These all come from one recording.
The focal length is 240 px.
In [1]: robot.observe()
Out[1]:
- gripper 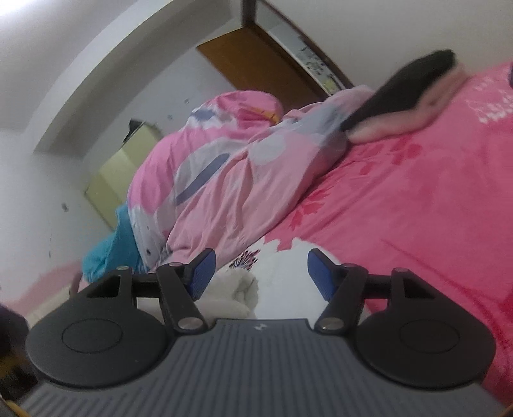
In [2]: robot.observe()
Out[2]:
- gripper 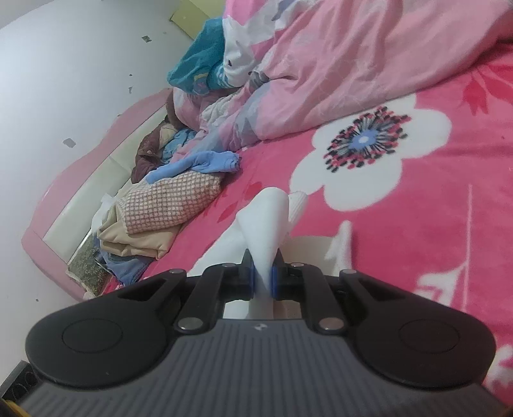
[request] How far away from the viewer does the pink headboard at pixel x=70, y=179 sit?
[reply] That's 1.05 m.
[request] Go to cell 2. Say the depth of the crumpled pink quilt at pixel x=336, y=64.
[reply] Approximately 0.35 m.
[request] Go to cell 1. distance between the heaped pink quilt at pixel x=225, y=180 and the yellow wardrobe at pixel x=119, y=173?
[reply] I'd say 2.08 m.
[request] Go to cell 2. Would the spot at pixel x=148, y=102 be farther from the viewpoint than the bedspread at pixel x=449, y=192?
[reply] yes
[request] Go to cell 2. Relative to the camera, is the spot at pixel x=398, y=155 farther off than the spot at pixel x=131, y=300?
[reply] yes
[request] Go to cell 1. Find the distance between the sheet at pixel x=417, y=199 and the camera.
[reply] The depth is 0.21 m.
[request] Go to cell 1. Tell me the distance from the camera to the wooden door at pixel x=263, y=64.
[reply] 2.44 m, roughly.
